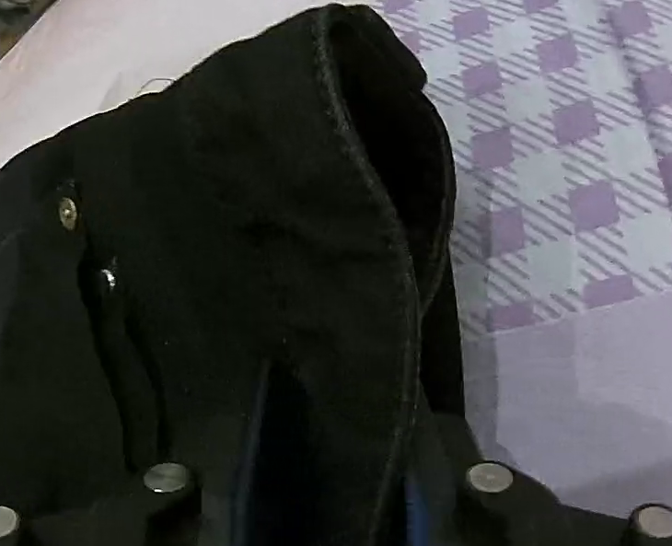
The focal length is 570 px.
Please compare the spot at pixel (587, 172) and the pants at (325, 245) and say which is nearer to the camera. The pants at (325, 245) is closer.
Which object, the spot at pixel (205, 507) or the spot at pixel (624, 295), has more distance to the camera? Looks like the spot at pixel (624, 295).
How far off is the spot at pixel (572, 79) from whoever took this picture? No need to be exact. 0.15 meters or so.
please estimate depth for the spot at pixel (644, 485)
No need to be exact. It's roughly 0.10 meters from the lens.
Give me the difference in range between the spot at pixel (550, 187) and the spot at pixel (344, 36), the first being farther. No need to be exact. by 0.03 meters
